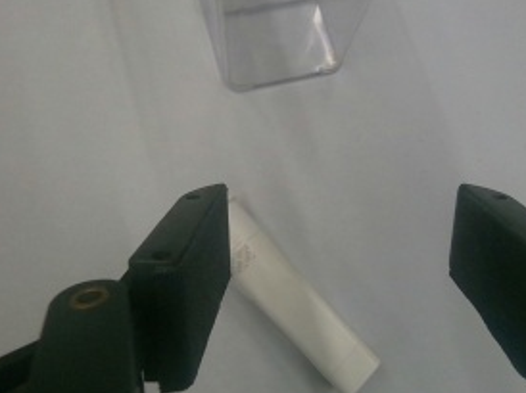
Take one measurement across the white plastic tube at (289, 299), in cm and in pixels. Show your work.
True span: about 1.9 cm
Edge pixels: (270, 317), (307, 284)
Apparent span = sqrt((307 - 270)^2 + (317 - 284)^2) = 50 px
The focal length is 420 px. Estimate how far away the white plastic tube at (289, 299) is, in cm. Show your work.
Depth = focal length * true span / apparent span = 420 * 1.9 / 50 = 16.0 cm
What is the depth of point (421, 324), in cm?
18.4
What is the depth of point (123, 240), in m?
0.171
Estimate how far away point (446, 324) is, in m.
0.186
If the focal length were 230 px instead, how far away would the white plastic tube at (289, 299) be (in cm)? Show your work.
Depth = focal length * true span / apparent span = 230 * 1.9 / 50 = 8.7 cm
